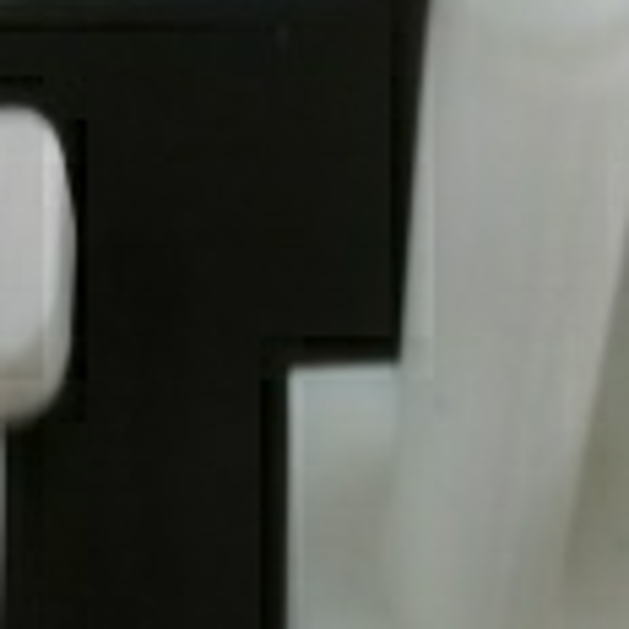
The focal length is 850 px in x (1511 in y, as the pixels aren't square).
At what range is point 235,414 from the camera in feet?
0.60

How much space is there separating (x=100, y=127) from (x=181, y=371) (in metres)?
0.05

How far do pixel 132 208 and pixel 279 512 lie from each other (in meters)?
0.06

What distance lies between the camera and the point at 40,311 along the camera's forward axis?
165 millimetres

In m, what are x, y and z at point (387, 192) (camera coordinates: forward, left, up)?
(0.204, -0.017, 0.016)

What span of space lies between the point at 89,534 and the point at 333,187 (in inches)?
2.89

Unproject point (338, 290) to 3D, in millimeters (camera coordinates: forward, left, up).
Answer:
(194, -5, 3)

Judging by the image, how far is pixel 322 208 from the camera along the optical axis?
0.663 ft

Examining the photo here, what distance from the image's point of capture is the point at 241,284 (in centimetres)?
19.4

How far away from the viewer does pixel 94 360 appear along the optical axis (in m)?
0.19

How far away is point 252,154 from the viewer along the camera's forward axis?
20.7cm

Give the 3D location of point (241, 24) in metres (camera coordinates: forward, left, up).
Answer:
(0.222, 0.019, 0.042)

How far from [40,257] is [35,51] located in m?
0.06

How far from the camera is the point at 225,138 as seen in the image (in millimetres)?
209

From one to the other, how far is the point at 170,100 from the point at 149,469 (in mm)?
60

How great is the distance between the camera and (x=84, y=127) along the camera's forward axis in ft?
0.69

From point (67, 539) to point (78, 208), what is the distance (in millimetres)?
50

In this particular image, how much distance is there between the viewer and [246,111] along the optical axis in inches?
8.34
